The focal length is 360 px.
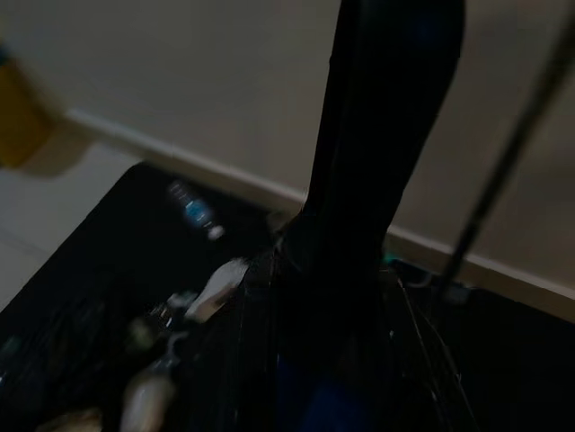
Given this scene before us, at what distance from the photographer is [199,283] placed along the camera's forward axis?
2.269ft

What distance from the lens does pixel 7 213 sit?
2.600 ft

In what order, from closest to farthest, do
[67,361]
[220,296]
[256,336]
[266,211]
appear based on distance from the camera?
[256,336] < [67,361] < [220,296] < [266,211]

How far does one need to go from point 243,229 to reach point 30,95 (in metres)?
0.62

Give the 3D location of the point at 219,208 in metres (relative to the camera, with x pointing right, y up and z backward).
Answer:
(-0.154, 0.018, -0.795)

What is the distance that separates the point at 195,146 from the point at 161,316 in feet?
1.16

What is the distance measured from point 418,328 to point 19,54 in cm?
101.0

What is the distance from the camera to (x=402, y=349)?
2.61 inches

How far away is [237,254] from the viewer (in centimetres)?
73.3

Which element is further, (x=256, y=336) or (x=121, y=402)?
(x=121, y=402)

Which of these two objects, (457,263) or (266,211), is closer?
(457,263)

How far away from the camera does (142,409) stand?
1.738 feet

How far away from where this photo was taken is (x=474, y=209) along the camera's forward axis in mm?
563

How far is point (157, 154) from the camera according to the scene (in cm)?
82.6

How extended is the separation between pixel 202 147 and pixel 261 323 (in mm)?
732

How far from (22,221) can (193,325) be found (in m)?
0.48

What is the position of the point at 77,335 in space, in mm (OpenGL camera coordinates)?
(-326, -183, -544)

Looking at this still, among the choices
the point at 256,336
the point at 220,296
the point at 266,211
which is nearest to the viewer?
the point at 256,336

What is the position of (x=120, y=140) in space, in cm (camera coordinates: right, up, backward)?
(-40.2, 18.1, -84.8)

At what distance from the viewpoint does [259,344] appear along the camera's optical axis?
0.07m

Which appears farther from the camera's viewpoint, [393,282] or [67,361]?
[67,361]

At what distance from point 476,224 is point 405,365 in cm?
59.3

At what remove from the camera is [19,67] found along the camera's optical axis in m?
0.81
